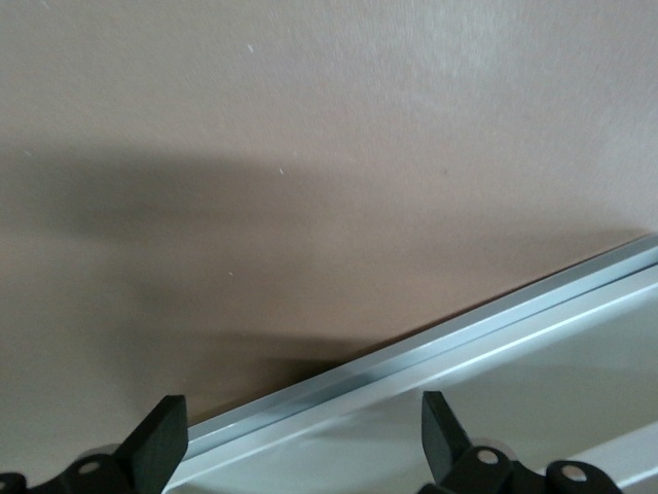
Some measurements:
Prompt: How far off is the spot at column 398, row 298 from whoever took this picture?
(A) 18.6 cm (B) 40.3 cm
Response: (A) 18.6 cm

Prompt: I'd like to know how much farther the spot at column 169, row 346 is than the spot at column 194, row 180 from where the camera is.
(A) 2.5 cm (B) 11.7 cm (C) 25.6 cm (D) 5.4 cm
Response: (A) 2.5 cm

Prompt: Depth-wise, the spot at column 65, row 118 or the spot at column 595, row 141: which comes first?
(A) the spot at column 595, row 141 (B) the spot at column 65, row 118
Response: (B) the spot at column 65, row 118

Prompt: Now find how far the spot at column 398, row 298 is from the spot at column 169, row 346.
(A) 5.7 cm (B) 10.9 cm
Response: (B) 10.9 cm

